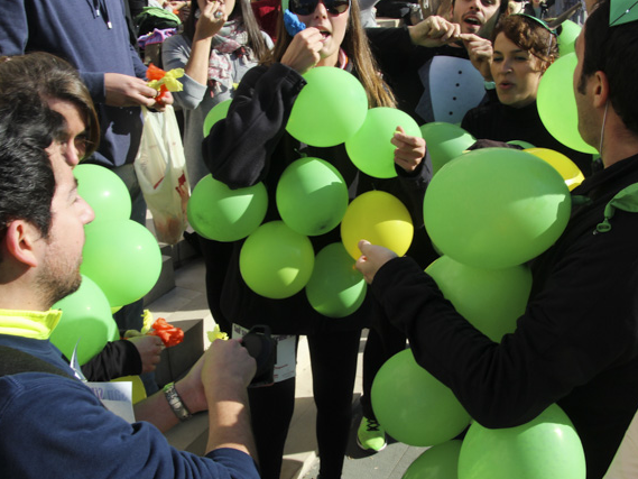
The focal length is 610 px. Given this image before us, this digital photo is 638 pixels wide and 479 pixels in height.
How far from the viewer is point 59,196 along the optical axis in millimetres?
1193

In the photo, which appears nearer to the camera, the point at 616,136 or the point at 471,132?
the point at 616,136

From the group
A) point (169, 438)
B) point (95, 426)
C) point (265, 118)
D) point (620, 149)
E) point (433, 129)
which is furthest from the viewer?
point (169, 438)

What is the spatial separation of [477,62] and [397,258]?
1.50m

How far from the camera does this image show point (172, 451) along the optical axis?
43.6 inches

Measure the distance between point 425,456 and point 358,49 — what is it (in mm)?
1449

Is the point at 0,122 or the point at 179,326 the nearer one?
the point at 0,122

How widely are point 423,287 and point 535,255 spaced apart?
0.25 meters

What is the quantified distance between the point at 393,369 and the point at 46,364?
0.80 m

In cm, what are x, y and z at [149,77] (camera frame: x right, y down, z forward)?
(-68, -65, 247)

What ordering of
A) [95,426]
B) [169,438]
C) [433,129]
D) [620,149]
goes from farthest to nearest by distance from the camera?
1. [169,438]
2. [433,129]
3. [620,149]
4. [95,426]

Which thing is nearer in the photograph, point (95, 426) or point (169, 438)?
point (95, 426)

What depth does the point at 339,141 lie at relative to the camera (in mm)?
1881

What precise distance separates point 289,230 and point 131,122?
1.08 meters

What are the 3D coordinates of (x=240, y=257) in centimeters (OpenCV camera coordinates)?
(-25, 6, 200)

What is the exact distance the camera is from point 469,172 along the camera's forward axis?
51.3 inches

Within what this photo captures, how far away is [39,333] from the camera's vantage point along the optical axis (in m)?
1.11

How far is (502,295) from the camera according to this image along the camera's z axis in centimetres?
136

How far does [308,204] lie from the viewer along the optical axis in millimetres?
1814

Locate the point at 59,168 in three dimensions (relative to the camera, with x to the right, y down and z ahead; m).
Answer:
(-0.52, -0.14, 1.24)

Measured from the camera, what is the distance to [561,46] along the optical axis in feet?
8.20

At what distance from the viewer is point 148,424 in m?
1.11

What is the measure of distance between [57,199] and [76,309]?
47 centimetres
